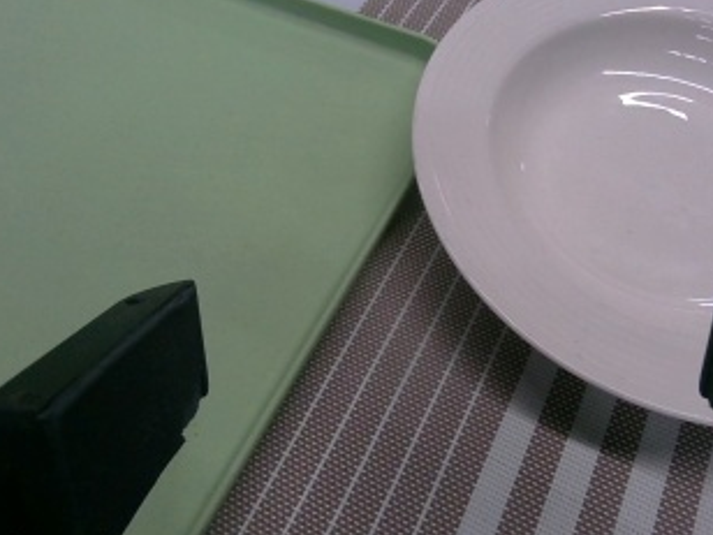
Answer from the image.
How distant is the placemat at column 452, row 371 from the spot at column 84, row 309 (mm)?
about 146 mm
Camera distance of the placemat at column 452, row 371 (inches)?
about 7.2 in
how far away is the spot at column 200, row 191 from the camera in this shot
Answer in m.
about 0.230 m
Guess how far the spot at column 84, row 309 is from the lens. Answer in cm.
about 20.9 cm
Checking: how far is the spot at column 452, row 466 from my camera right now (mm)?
about 169 mm
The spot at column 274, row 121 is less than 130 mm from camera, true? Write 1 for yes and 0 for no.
0
